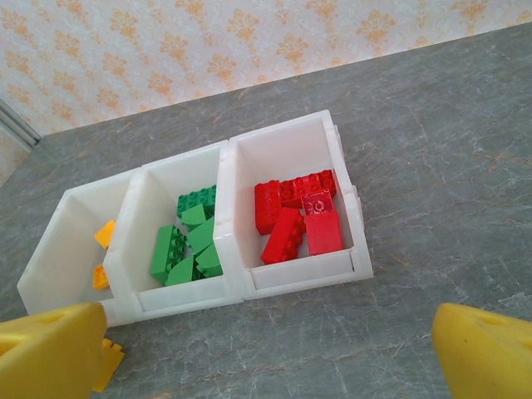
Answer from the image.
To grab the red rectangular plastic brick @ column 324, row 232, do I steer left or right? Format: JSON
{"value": "right"}
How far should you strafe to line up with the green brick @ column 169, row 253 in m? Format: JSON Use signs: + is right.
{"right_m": -0.113}
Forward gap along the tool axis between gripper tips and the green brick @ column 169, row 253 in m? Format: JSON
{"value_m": 0.231}
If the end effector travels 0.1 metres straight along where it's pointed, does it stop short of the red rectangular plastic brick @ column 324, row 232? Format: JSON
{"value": true}
